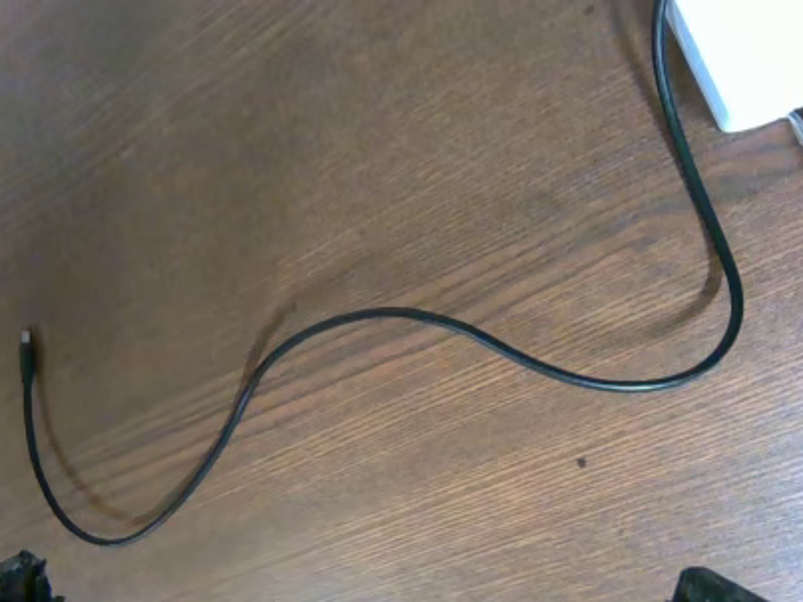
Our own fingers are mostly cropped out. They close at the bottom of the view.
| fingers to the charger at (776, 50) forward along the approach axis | 19.3 cm |
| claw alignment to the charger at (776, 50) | 15.2 cm to the right, 7.6 cm up |
